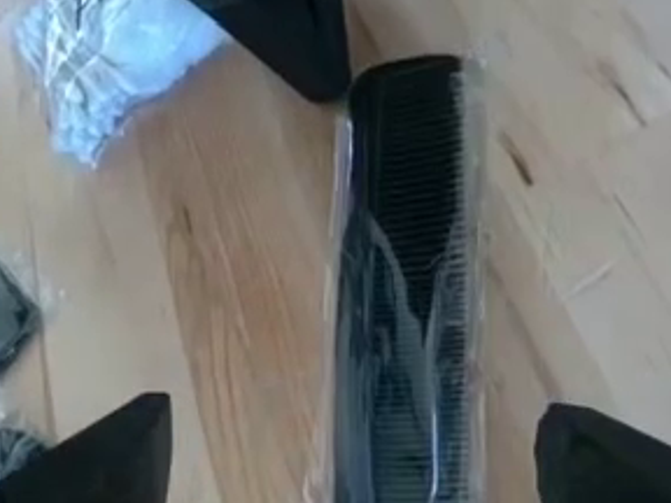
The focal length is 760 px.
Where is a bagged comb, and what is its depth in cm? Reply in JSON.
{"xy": [404, 317], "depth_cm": 17.1}
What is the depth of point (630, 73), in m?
0.169
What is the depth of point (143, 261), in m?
0.214
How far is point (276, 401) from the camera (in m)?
0.178
